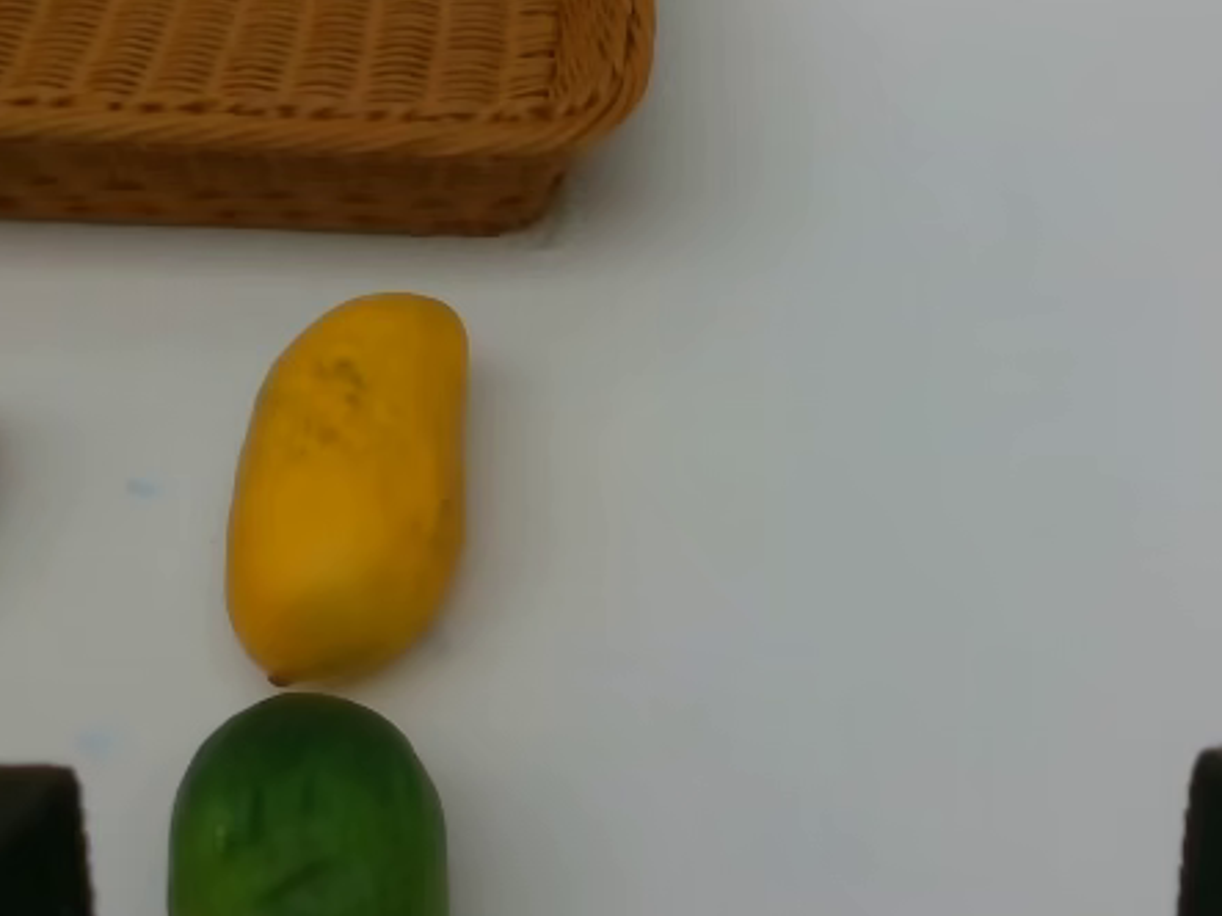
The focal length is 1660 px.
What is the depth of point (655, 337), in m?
0.504
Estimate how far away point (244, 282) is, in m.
0.518
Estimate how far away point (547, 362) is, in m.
0.497
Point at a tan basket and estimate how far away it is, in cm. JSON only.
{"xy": [186, 9], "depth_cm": 60.1}
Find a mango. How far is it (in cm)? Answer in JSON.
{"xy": [351, 478], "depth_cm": 40.7}
